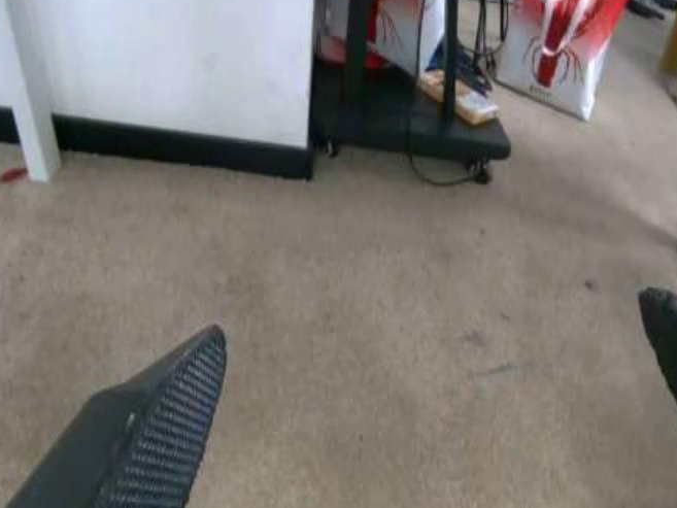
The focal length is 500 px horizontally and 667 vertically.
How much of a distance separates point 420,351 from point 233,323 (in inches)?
10.27

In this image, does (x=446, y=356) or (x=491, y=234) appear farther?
(x=491, y=234)

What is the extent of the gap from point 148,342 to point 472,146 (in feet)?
2.211

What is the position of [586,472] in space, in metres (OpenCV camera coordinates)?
(0.310, 0.204, 0.584)

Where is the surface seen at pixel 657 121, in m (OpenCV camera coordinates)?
(1.014, -0.318, 1.497)

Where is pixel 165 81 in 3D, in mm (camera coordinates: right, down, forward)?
(-292, -219, 894)

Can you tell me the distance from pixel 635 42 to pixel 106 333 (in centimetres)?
231.3

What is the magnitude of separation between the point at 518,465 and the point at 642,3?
2769 mm

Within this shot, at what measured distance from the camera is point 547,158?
3.912 feet

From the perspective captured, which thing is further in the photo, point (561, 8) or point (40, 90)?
point (561, 8)

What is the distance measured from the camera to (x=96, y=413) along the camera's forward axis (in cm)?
9.7

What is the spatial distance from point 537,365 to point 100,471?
0.708 m

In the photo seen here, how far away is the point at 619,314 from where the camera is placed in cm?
81.0

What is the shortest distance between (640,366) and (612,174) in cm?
57.4

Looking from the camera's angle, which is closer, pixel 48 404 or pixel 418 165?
pixel 48 404

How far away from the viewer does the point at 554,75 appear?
1.378 m

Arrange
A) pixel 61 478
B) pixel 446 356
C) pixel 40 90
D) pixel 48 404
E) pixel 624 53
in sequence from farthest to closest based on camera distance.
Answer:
pixel 624 53 → pixel 40 90 → pixel 446 356 → pixel 48 404 → pixel 61 478

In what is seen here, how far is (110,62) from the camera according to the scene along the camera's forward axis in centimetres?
87.9

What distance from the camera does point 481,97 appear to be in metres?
1.107

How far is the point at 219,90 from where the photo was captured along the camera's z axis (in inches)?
35.44

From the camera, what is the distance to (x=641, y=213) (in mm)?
1062

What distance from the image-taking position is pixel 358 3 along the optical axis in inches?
37.14

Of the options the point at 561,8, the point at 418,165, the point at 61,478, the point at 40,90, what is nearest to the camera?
the point at 61,478
